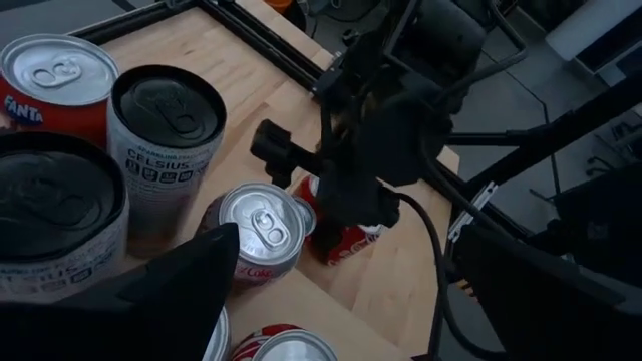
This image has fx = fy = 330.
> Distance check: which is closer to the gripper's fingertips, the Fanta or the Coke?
Coke
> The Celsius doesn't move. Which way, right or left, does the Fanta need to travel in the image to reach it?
right
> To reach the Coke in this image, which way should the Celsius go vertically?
down
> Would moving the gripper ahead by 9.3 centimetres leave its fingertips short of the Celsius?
No.
